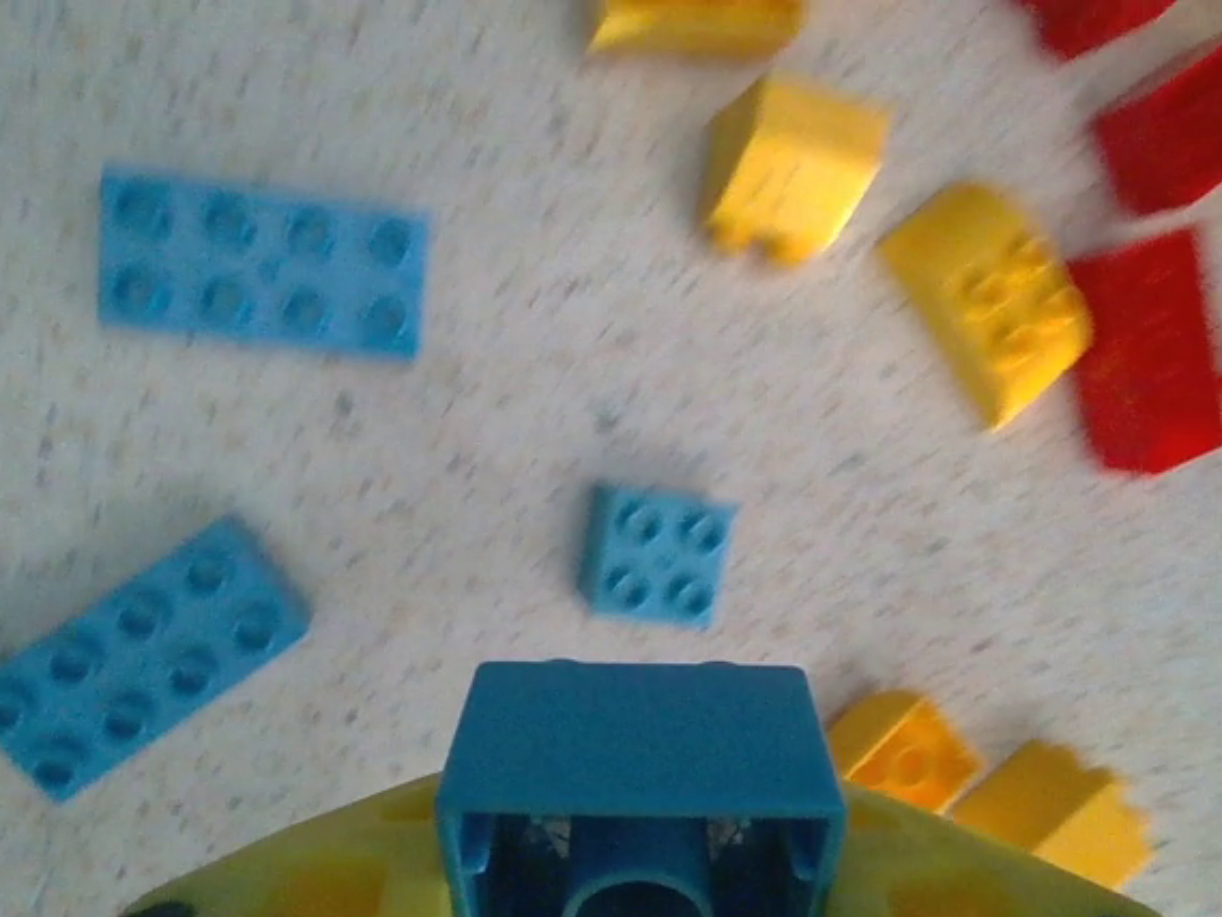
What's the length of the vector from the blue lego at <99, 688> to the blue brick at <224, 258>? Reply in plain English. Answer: Going straight from the blue lego at <99, 688> to the blue brick at <224, 258> covers 94 millimetres.
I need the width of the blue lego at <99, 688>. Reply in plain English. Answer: A grasp on the blue lego at <99, 688> requires a jaw opening of about 31 millimetres.
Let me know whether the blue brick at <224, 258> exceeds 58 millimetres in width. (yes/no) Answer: No.
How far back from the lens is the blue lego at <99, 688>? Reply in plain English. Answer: The blue lego at <99, 688> has a depth from the camera of 176 millimetres.
